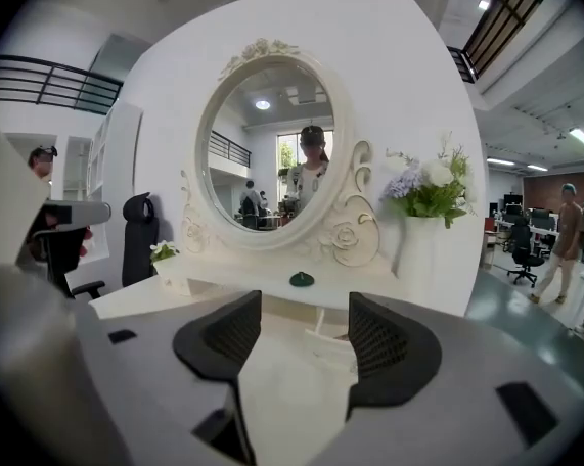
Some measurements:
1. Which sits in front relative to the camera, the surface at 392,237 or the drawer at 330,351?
Going with the drawer at 330,351.
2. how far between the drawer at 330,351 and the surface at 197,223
Best guess: 0.536 meters.
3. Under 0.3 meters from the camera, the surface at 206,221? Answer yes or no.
No
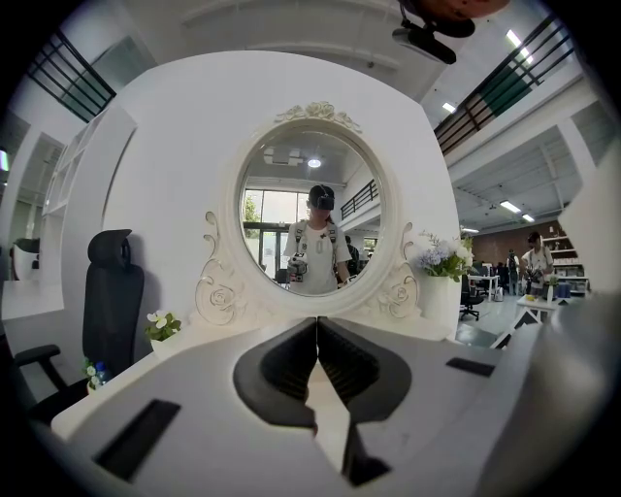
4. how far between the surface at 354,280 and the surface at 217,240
Best guess: 0.390 meters.
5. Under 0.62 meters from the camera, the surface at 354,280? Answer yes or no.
Yes
